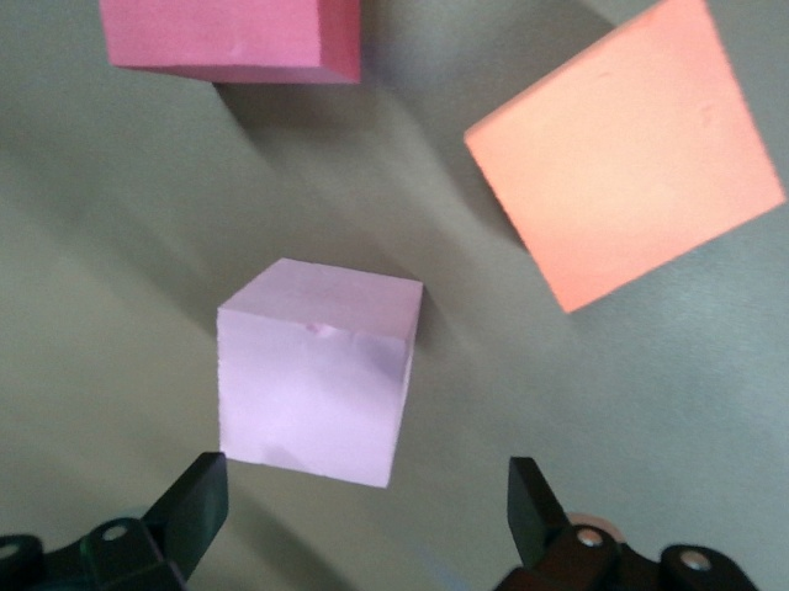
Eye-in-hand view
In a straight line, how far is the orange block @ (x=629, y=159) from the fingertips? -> 12.8 centimetres
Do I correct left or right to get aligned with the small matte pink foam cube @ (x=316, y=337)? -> left
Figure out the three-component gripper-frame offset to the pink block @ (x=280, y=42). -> 2.0 centimetres left, then 13.2 centimetres up, then 3.0 centimetres back
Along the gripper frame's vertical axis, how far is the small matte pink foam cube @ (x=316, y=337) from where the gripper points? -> 5.2 centimetres up
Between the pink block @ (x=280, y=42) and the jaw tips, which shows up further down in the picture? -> the jaw tips
